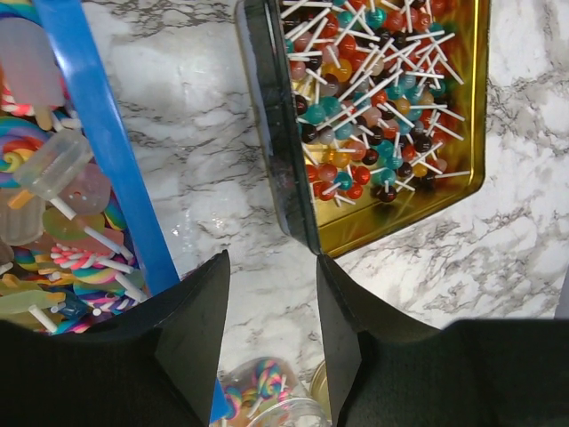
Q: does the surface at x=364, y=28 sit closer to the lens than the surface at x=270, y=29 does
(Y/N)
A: N.
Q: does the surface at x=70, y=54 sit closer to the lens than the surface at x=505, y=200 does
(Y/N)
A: Y.
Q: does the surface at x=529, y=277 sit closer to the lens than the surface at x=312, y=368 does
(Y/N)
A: N.
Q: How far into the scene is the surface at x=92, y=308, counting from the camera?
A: 18.3 cm.
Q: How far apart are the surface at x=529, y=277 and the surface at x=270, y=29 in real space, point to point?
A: 51.0 cm.
